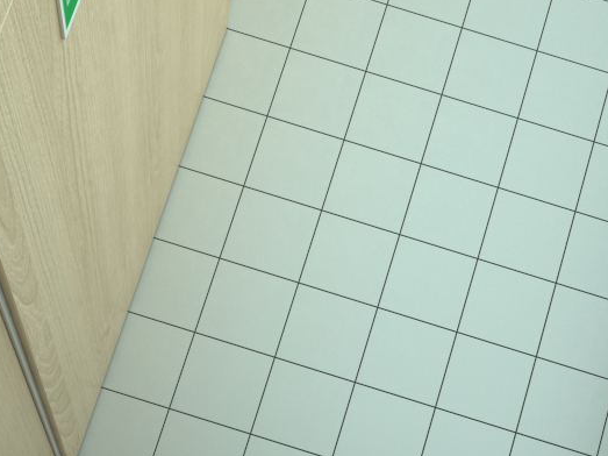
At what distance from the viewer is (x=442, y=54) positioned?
462 cm

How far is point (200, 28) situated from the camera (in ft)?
12.8

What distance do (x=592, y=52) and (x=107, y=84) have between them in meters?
2.59

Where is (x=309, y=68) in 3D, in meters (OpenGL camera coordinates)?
(0.01, 0.60, -4.51)

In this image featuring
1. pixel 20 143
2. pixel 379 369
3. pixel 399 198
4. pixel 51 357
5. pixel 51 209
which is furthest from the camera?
pixel 399 198

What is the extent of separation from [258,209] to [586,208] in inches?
51.9

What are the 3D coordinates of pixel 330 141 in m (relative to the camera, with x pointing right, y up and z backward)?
(0.10, 0.32, -4.36)

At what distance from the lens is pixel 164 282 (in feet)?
13.0

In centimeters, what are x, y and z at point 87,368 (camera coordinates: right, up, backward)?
(-73, -44, -337)

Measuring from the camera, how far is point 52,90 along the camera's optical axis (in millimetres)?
2291

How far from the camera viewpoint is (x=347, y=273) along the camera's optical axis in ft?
13.4

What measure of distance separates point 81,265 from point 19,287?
1.93 feet

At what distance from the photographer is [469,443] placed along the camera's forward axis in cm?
381

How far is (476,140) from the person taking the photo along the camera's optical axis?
444 centimetres

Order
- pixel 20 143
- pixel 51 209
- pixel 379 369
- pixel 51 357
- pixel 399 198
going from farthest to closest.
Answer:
pixel 399 198, pixel 379 369, pixel 51 357, pixel 51 209, pixel 20 143

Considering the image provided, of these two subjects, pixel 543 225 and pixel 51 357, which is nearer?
pixel 51 357

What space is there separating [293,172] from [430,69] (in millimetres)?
740

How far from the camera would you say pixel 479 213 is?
169 inches

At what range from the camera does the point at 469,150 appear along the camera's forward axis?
14.5ft

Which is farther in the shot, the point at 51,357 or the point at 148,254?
the point at 148,254

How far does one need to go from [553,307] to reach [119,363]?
172 centimetres

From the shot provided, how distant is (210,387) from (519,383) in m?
1.19

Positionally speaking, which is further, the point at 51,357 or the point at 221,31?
the point at 221,31
